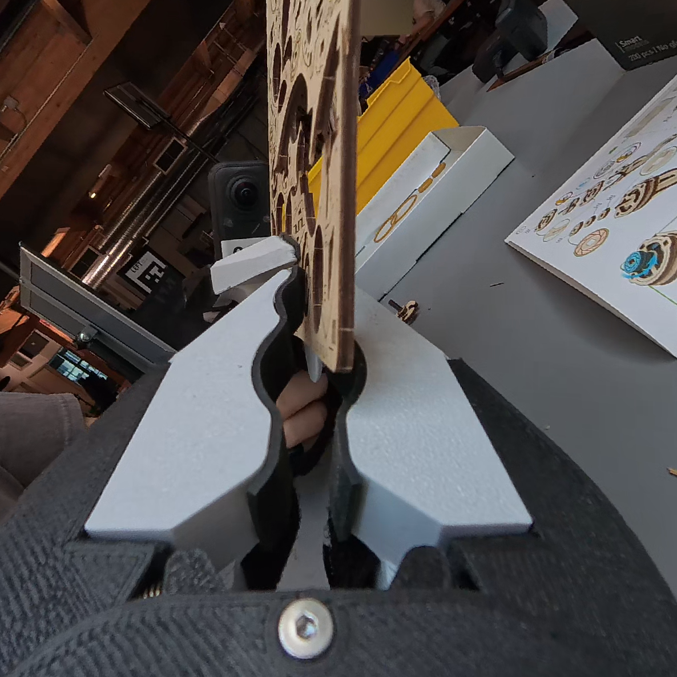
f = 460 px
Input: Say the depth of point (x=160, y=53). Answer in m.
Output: roughly 4.464 m
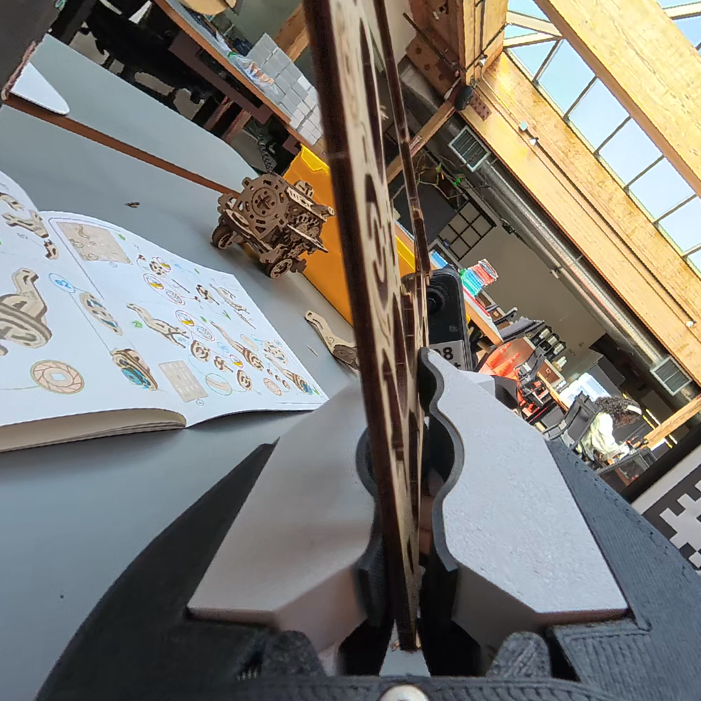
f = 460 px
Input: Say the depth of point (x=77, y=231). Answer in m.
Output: roughly 0.271 m
